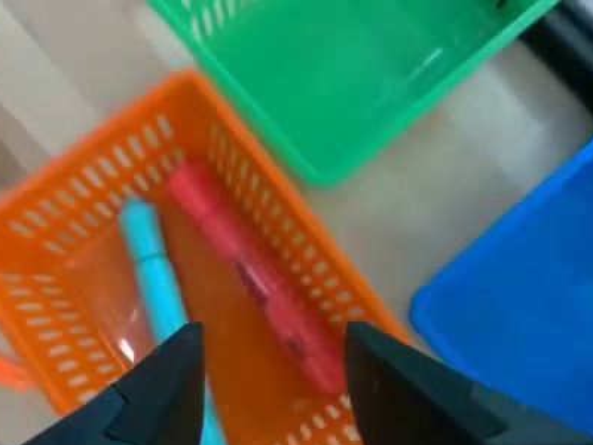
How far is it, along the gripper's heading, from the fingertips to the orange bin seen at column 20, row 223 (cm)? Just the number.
8.3
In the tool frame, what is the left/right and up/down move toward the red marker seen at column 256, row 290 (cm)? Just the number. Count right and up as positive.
(-0.3, -3.0)
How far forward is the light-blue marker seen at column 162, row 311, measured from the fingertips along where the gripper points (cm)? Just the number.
8.6
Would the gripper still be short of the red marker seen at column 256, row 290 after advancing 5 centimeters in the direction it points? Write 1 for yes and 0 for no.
1
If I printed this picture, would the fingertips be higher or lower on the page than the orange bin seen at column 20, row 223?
lower
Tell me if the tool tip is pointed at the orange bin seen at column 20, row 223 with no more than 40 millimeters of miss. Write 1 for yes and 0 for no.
0
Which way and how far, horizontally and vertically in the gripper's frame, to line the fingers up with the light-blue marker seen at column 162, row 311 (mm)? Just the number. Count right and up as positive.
(-42, -34)
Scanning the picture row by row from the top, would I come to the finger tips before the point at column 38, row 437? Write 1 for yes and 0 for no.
1
